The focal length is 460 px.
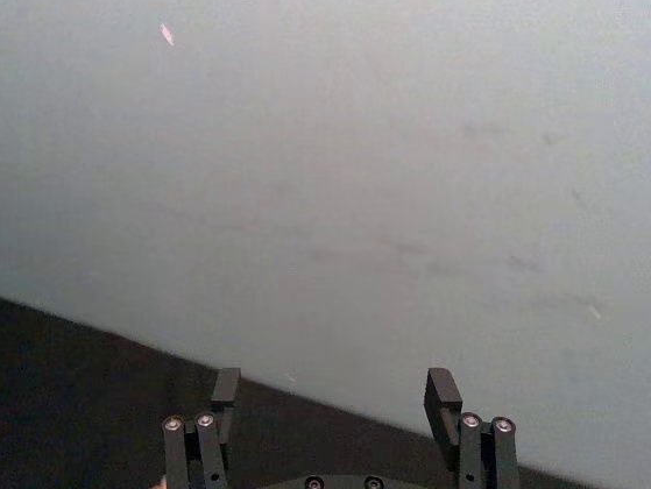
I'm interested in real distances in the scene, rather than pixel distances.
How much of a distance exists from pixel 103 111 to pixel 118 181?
3.09 inches

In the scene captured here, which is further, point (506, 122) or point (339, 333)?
point (339, 333)

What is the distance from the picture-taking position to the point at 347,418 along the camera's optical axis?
0.46 metres

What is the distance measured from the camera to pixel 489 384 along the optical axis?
1.350 ft

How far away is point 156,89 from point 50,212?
24.6 cm

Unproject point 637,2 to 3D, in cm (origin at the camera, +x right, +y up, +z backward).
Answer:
(20.2, 15.7, -29.8)

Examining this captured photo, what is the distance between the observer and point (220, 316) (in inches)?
20.21

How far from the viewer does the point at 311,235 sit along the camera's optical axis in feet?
1.45

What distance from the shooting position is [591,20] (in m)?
0.31

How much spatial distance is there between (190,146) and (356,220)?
0.19m

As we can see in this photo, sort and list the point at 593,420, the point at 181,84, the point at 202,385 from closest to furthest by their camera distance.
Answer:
the point at 593,420 < the point at 181,84 < the point at 202,385

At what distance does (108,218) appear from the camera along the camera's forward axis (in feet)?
1.77

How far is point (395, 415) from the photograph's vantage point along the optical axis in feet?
1.50

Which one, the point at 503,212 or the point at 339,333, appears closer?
the point at 503,212

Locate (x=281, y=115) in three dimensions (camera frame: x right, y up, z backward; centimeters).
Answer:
(-4.1, 11.8, -41.9)

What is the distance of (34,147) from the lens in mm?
559

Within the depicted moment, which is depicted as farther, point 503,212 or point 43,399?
point 43,399

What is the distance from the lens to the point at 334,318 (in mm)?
456

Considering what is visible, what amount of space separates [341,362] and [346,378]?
0.02m

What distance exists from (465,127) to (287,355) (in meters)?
0.29

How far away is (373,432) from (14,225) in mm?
546

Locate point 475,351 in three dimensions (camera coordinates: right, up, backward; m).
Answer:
(0.132, -0.094, -0.408)

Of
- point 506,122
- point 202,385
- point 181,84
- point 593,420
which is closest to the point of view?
point 506,122
